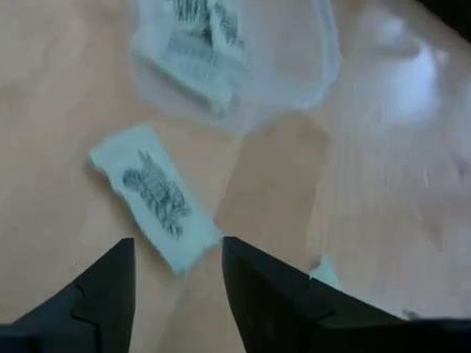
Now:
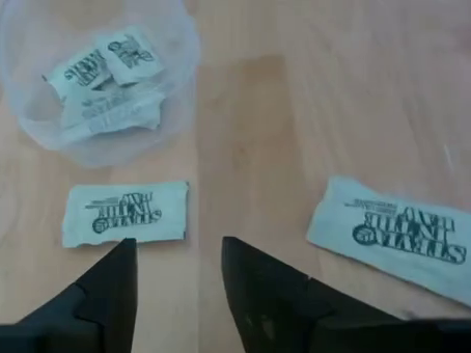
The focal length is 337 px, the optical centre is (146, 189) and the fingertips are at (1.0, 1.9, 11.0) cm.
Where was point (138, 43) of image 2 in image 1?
[237, 24]
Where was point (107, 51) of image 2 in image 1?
[213, 7]
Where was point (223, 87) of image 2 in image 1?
[279, 126]
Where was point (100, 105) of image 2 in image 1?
[184, 48]
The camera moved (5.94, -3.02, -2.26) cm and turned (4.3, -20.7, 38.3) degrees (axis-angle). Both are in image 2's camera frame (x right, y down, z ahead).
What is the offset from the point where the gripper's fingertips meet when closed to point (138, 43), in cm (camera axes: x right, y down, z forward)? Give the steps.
Match in image 1: (237, 24)
Lens distortion: small
Corrected for the turn = (237, 24) rotated by (-4.3, 20.7, -38.3) degrees = (238, -25)
Disparity in x = 238 - 138 = 100 px
Pixels from centre = 238 - 146 = 92 px
Depth = (focal length * move right - pixels from centre * move ahead) / disparity = (337 * 5.94 - 92 * (-2.26)) / 100 = (2001.78 - (-207.92)) / 100 = 2209.7 / 100 = 22.1 cm
Right of the camera = (x - centre x) * depth / focal length = (138 - 146) * 22.1 / 337 = -0.5 cm
Down from the camera = (y - centre y) * depth / focal length = (43 - 189) * 22.1 / 337 = -9.6 cm
Offset = (right, down, depth) - fingertips = (-0.5, -9.6, 22.1) - (1.0, 1.9, 11.0) = (-1.5, -11.5, 11.1) cm
Between the fingers? no
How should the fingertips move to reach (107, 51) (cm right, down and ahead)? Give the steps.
Match in image 1: (213, 7)
Lens distortion: small
Corrected for the turn = (213, 7) rotated by (-4.3, 20.7, -38.3) degrees = (207, -16)
Disparity in x = 207 - 107 = 100 px
Pixels from centre = 207 - 146 = 61 px
Depth = (focal length * move right - pixels from centre * move ahead) / disparity = (337 * 5.94 - 61 * (-2.26)) / 100 = (2001.78 - (-137.86)) / 100 = 2139.64 / 100 = 21.4 cm
Right of the camera = (x - centre x) * depth / focal length = (107 - 146) * 21.4 / 337 = -2.5 cm
Down from the camera = (y - centre y) * depth / focal length = (51 - 189) * 21.4 / 337 = -8.8 cm
Offset = (right, down, depth) - fingertips = (-2.5, -8.8, 21.4) - (1.0, 1.9, 11.0) = (-3.5, -10.7, 10.4) cm
Between the fingers? no
